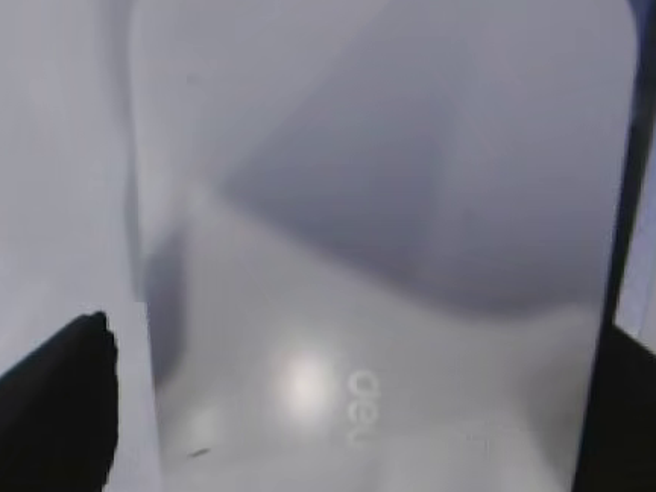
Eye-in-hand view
How far would I have to move to get from the eraser near (378, 246) to pixel (594, 333) in a straight line? Tell me briefly.
~3.1cm

Depth check: which is nearer the camera, pixel (381, 330) or pixel (12, 102)? Answer in a sentence.
It looks like pixel (381, 330) is nearer.

Guess how far the eraser near (378, 246) is from the lens. Answer in a sentence.
I'd estimate 9.5cm.

Depth estimate for pixel (307, 219), please. Tell me briefly.
Maybe 9.4cm.

For this image, is the camera closer to pixel (170, 114) or not, when compared with pixel (129, 372)? (Y/N)
Y

How far is pixel (535, 207) from where the picture was taken? Tell me briefly.
9.2cm, roughly.

